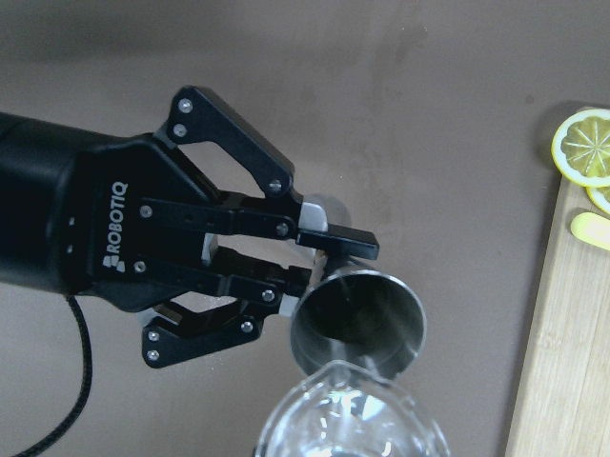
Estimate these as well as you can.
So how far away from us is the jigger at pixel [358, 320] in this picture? I'd say 18.0 centimeters.
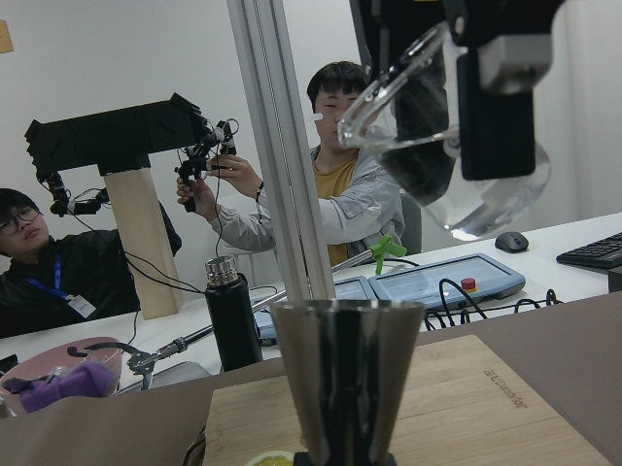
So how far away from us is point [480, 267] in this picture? I'd say 104.0 centimeters.
